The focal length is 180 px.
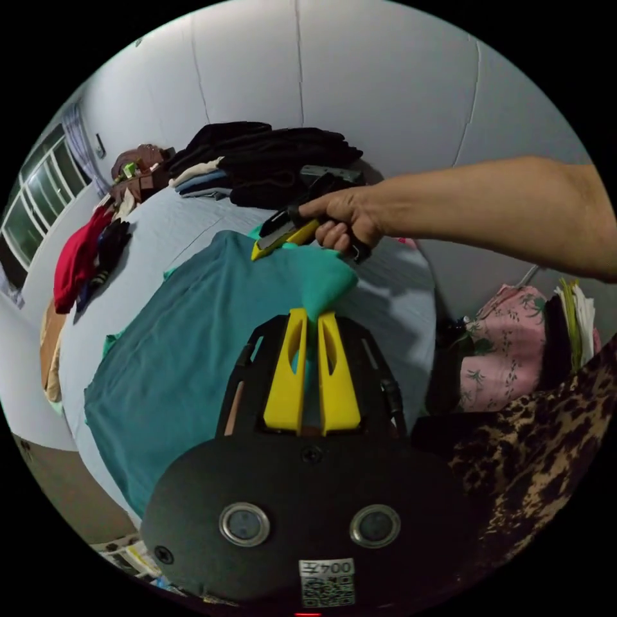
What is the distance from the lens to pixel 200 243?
429 millimetres

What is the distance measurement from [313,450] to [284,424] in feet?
0.053

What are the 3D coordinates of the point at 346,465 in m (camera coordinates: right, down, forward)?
(0.010, 0.045, 0.043)

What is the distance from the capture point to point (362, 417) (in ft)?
0.205

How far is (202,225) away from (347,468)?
65.0 cm

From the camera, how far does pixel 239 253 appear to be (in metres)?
0.347

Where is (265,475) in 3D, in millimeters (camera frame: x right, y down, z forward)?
(-14, 47, 39)

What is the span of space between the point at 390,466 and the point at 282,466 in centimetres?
3.3

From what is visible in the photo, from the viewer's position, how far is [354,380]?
3.01 inches

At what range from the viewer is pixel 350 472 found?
0.041 metres

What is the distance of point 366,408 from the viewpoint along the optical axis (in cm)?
6.5

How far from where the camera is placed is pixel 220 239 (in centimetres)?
37.3

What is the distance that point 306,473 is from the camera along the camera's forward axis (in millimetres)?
41

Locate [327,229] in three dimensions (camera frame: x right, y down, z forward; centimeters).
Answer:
(2.1, -11.5, 22.4)

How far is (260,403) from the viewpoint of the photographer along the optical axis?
66 millimetres

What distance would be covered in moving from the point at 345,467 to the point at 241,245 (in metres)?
0.408
